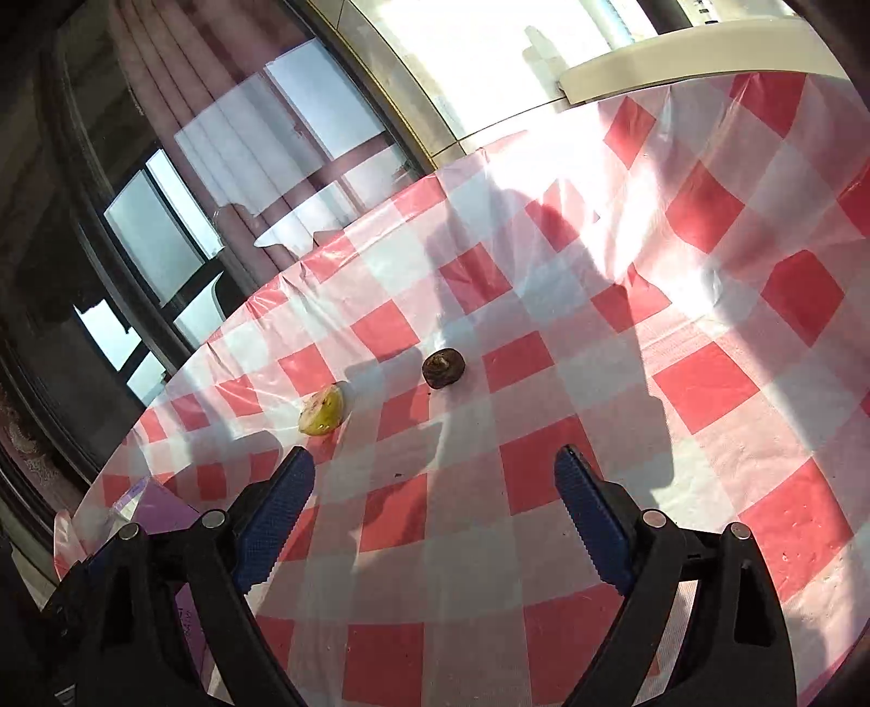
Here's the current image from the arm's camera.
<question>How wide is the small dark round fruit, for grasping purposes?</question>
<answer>3.9cm</answer>
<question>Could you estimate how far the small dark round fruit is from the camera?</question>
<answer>29.5cm</answer>
